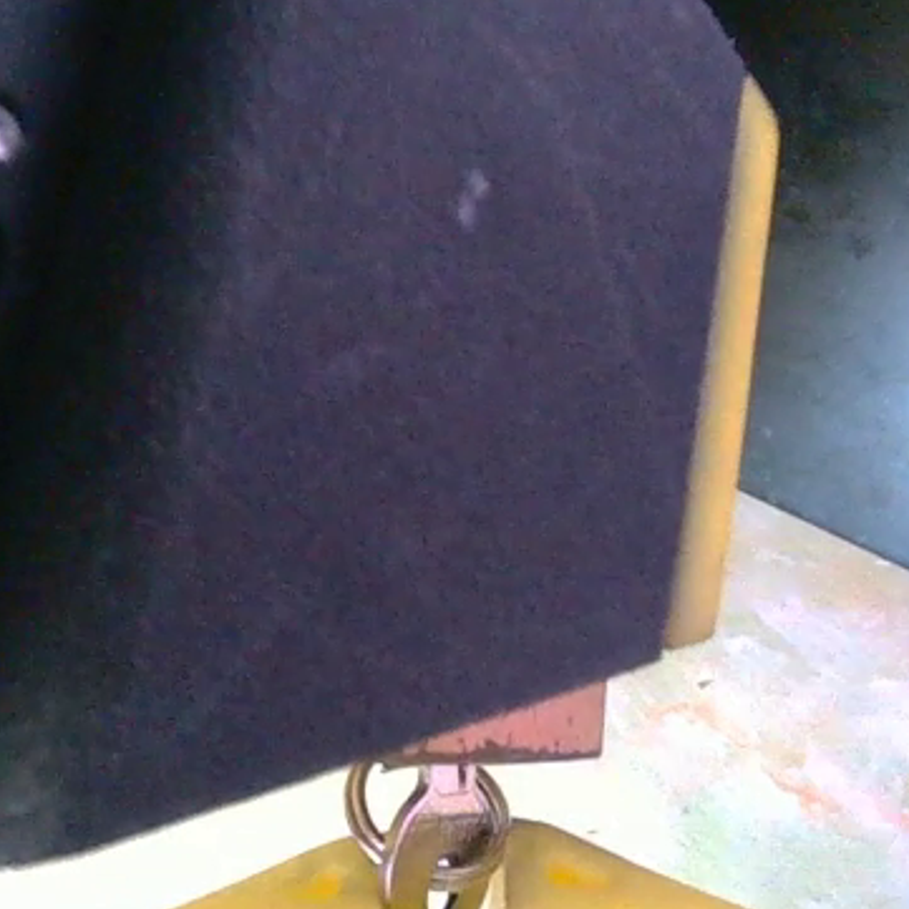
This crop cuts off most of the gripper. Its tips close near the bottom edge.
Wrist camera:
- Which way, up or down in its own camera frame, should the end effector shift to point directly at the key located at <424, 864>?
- That's a move up.
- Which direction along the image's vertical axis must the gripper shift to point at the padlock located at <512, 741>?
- Up, in the camera frame.
